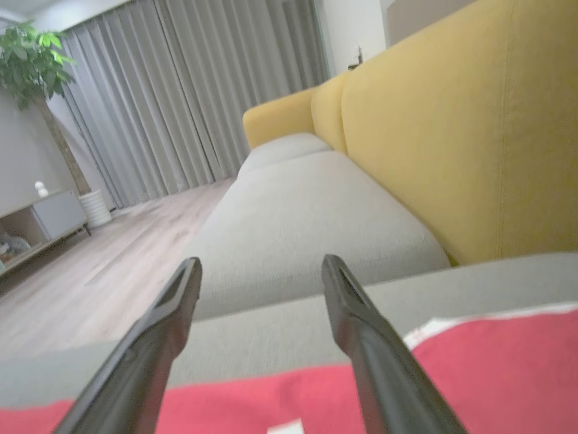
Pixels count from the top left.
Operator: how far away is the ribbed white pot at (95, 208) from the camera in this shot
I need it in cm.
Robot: 293.2 centimetres
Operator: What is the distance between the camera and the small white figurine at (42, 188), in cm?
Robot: 248.2 centimetres
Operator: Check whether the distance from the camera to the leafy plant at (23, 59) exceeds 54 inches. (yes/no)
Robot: yes
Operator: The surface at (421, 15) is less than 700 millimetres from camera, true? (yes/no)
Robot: no
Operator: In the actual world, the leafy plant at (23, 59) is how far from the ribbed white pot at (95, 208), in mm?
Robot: 1394 millimetres
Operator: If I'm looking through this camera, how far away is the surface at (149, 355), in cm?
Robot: 6.5 centimetres
